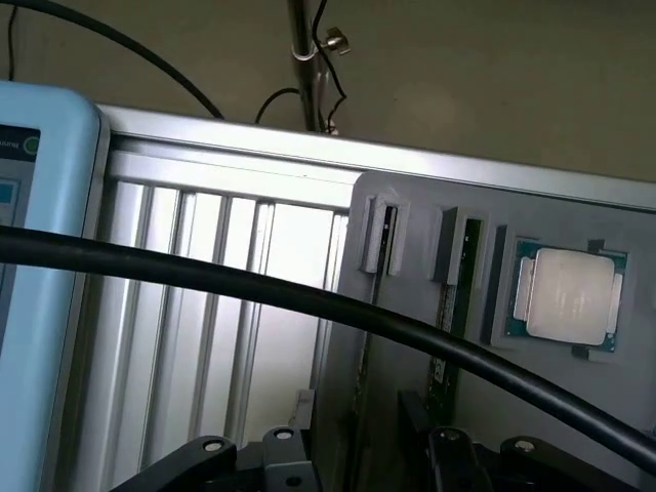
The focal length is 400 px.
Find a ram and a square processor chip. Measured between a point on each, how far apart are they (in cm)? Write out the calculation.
Ram: at (448, 313), depth: about 19.1 cm
Square processor chip: at (569, 297), depth: about 18.5 cm
Gap in the image plane: about 5.5 cm
Depth gap = 19.1 - 18.5 = 0.6 cm
Straight-line distance = sqrt(gap in the image plane^2 + depth gap^2) = sqrt(5.5^2 + 0.6^2) = 5.5 cm
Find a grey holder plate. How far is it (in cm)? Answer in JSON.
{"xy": [410, 411], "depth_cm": 12.9}
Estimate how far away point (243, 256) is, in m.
0.206
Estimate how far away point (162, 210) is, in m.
0.205
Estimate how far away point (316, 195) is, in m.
0.206
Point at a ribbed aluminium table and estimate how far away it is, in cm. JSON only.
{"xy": [206, 309], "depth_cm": 20.5}
